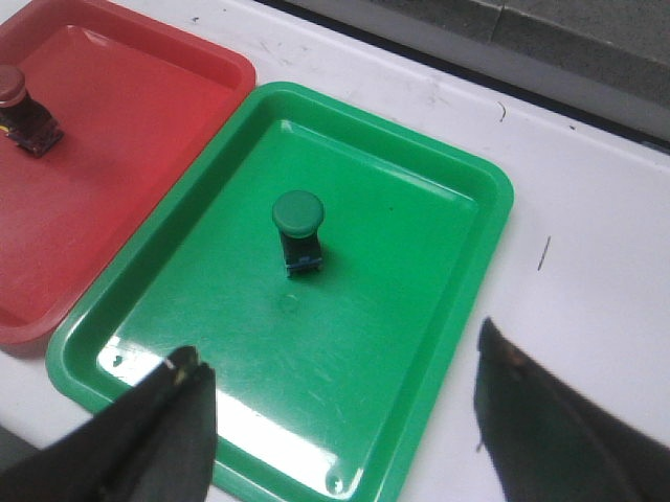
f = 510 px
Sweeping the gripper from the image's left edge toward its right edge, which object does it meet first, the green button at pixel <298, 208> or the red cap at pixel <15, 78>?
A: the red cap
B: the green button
A
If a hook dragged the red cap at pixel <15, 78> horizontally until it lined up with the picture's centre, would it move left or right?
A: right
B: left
A
